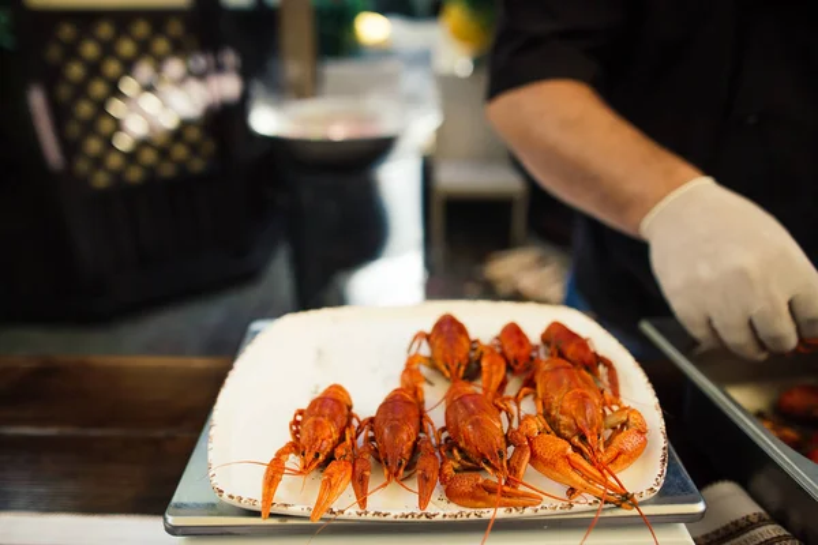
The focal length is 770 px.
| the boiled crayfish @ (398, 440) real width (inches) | 1.9 |
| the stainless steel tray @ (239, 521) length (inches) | 11.7 |
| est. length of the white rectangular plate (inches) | 12.2 |
